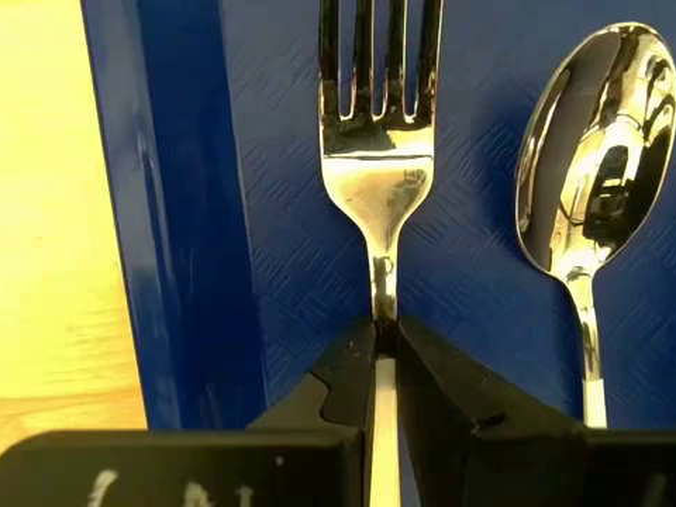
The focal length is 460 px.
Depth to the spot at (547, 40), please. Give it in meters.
0.110

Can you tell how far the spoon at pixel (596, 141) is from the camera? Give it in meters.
0.094

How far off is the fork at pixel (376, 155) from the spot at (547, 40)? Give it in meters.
0.052

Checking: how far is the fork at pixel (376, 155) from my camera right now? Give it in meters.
0.103

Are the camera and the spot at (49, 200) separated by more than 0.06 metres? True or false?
True

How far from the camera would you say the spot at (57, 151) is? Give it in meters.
0.104

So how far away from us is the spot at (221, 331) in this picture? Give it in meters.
0.103

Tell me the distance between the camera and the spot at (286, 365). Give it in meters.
0.114

